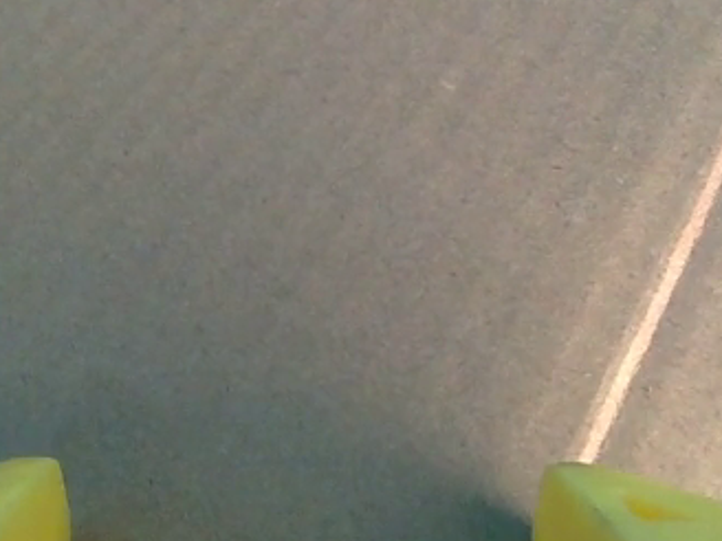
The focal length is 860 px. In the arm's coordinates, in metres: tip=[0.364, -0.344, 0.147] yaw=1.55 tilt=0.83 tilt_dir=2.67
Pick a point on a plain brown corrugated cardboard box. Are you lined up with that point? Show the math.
Plain brown corrugated cardboard box: at (324, 124)
Spot straight below the gripper: (273, 498)
Error right in the image: about 0.013 m
Error up in the image: about 0.051 m
Image right, in the arm's axes = (cos(yaw), sin(yaw)) = (cos(1.55), sin(1.55)) = (0.021, 1.000)
Image up, in the arm's axes = (-sin(yaw), cos(yaw)) = (-1.000, 0.021)
Move = error right * image right + error up * image up = 0.013 * (0.021, 1.000) + 0.051 * (-1.000, 0.021) = (-0.051, 0.014) m
Goal = tip + move = (0.364, -0.344) + (-0.051, 0.014) = (0.313, -0.330) m
Distance to move = sqrt((-0.051)^2 + 0.014^2) = 0.053 m
Lined up (within 0.02 m)? 0.053 >= 0.02, so no
